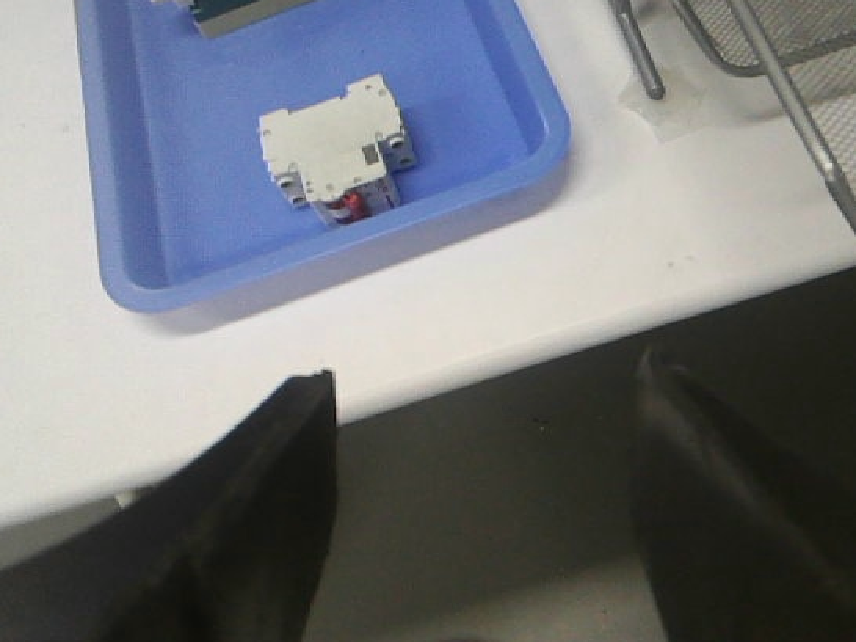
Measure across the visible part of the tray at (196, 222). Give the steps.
True size: about 27.0 cm
Opposite edges: (86, 111), (544, 67)
Size in the image = sqrt((544 - 86)^2 + (111 - 67)^2) = 460 px
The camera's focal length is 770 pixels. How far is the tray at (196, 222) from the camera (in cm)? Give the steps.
Distance = focal length * true size / size in the image = 770 * 27.0 / 460 = 45.2 cm
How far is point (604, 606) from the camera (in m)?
1.02
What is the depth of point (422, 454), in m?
1.16
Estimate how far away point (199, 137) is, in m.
0.47
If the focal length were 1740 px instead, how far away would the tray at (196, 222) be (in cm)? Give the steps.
Distance = focal length * true size / size in the image = 1740 * 27.0 / 460 = 102.1 cm
